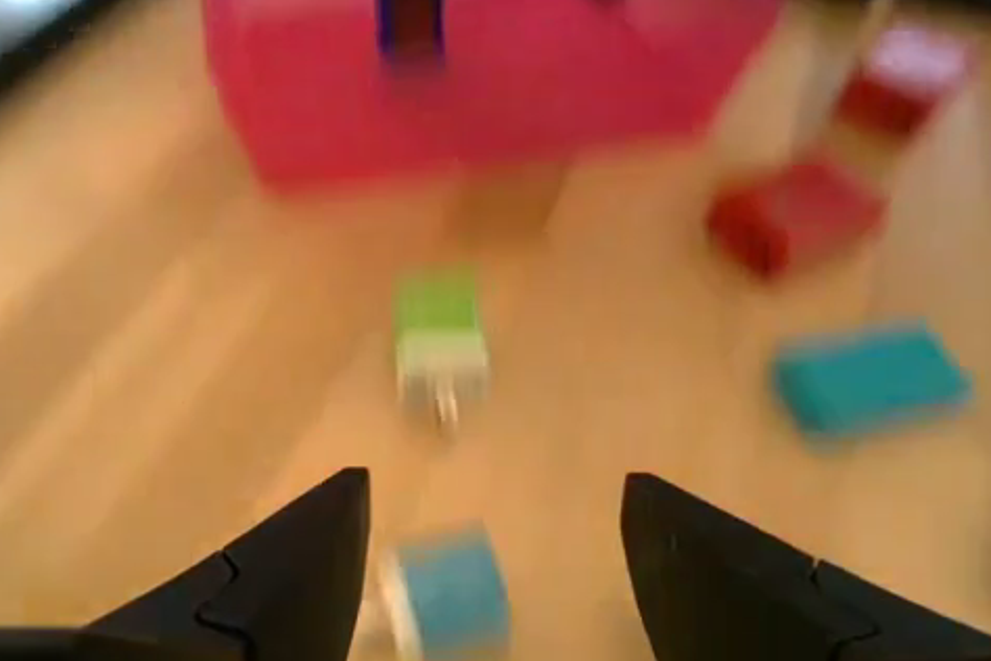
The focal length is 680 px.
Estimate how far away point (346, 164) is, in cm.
31.2
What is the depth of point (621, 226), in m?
0.308
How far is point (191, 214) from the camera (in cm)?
30.8
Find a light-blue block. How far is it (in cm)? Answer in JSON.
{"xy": [446, 595], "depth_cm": 19.4}
